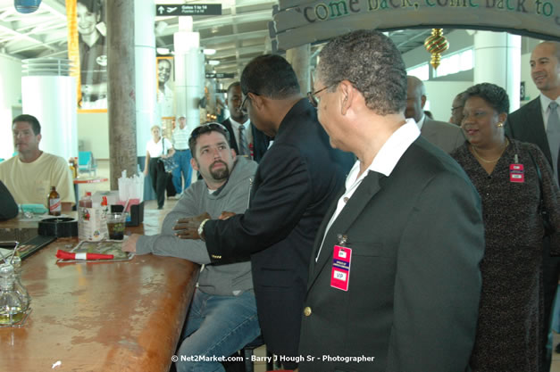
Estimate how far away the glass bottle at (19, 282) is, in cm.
148.8
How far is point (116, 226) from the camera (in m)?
2.660
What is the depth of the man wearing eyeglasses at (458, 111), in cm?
482.4
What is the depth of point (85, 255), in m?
2.229
